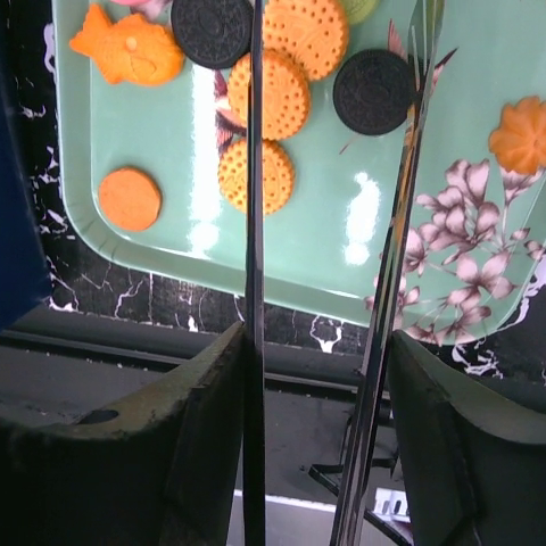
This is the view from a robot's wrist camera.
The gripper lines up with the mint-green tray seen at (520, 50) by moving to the right.
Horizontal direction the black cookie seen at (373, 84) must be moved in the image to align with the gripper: left.
